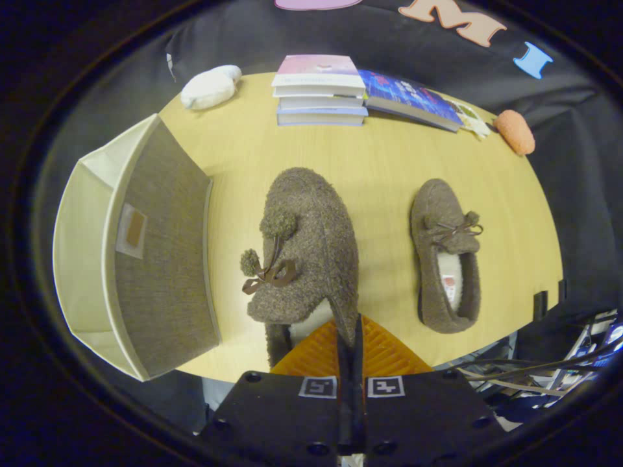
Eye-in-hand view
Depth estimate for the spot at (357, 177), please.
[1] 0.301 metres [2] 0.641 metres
[1] 0.301 metres
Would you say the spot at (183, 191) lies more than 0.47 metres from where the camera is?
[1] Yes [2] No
[2] No
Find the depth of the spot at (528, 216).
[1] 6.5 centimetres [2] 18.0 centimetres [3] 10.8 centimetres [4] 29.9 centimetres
[4] 29.9 centimetres
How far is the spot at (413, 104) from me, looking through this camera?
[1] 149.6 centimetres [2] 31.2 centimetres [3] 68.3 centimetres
[2] 31.2 centimetres
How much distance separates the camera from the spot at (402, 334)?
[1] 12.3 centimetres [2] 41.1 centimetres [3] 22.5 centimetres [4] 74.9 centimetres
[3] 22.5 centimetres
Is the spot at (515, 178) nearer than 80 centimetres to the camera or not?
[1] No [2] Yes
[2] Yes
